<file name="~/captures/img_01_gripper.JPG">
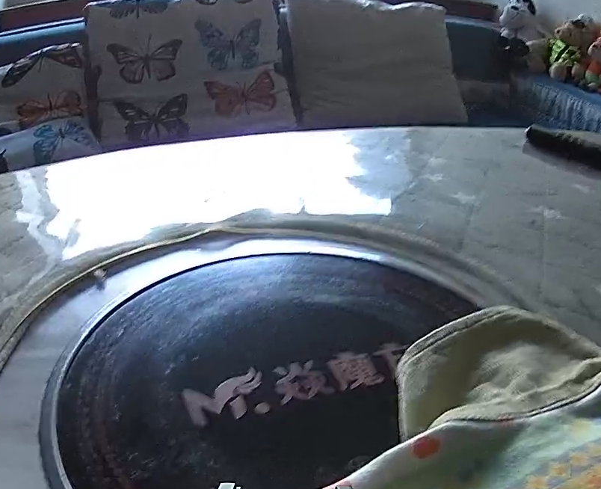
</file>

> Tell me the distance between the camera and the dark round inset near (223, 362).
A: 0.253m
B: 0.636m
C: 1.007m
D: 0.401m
A
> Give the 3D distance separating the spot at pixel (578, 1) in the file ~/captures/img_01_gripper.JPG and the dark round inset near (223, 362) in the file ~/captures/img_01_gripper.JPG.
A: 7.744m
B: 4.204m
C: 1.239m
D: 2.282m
D
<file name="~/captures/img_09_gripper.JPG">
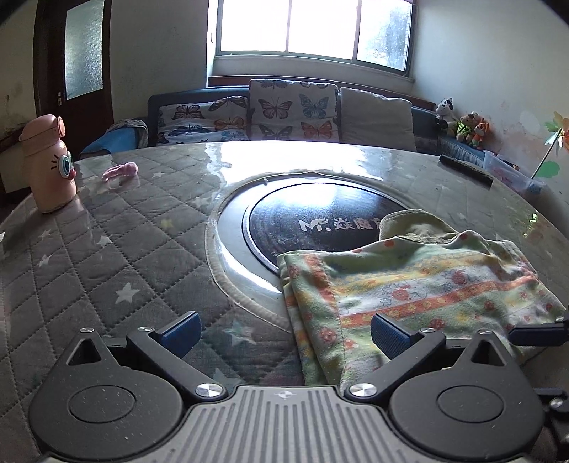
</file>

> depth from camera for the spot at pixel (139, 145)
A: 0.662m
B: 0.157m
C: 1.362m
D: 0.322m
C
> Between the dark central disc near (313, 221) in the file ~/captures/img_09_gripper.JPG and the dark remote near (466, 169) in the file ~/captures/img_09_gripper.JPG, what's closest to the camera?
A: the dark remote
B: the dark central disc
B
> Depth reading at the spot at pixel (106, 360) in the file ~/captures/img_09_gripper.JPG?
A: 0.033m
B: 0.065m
B
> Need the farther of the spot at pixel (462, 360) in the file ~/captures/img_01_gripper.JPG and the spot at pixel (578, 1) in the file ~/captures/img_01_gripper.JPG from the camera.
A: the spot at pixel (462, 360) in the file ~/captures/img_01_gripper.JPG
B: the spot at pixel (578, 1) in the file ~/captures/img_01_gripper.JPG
B
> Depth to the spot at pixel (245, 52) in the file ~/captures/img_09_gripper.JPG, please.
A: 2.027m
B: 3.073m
A
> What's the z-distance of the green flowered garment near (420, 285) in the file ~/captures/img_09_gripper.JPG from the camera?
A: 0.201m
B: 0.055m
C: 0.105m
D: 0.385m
A
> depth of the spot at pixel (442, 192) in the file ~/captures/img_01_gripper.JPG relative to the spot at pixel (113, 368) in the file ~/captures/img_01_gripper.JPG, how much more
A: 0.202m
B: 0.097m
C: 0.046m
A
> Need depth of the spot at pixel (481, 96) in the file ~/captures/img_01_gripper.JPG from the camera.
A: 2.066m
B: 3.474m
A
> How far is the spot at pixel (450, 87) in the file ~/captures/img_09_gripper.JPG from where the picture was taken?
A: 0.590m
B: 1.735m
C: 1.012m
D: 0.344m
B
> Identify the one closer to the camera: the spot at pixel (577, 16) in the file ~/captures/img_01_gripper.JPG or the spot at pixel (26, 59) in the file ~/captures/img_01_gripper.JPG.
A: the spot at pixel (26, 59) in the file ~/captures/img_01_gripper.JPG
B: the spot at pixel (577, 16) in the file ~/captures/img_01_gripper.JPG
A
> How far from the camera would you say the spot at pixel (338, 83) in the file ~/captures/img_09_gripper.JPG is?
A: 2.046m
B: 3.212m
A
